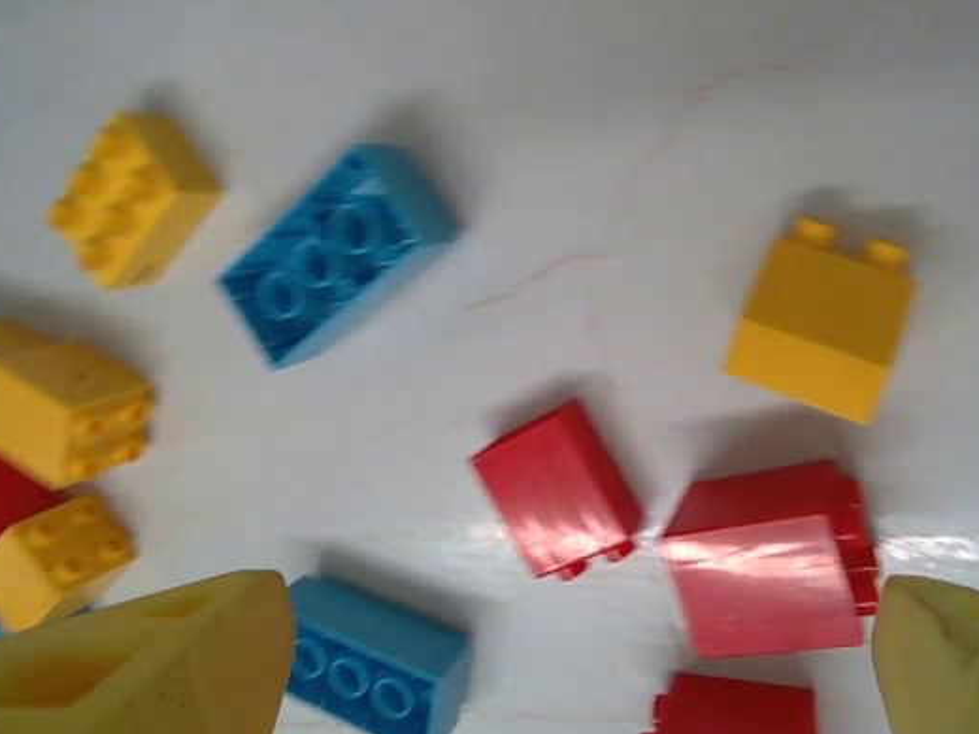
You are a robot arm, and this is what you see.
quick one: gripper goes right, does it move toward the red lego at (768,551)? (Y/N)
Y.
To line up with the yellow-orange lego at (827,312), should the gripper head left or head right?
Right.
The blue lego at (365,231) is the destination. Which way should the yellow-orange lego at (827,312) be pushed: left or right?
Left.
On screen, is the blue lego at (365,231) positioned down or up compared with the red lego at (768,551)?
Up.
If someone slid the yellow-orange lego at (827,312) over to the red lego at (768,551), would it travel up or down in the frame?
Down.
